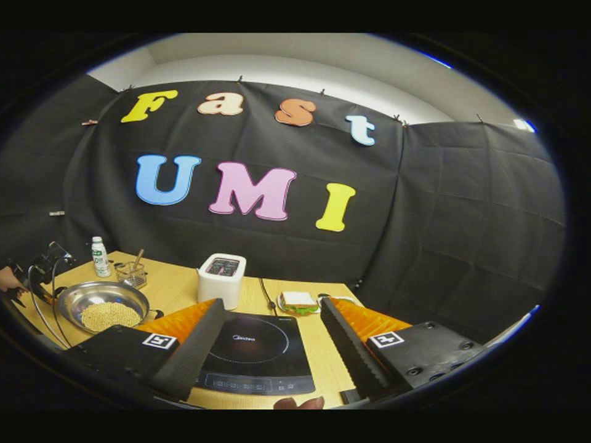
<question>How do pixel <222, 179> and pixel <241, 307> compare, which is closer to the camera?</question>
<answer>Pixel <241, 307>.</answer>
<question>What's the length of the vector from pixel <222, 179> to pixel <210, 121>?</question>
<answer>Roughly 38.3cm.</answer>
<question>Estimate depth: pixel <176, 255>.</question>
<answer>Roughly 78.6cm.</answer>
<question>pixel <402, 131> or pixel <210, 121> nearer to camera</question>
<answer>Pixel <210, 121>.</answer>
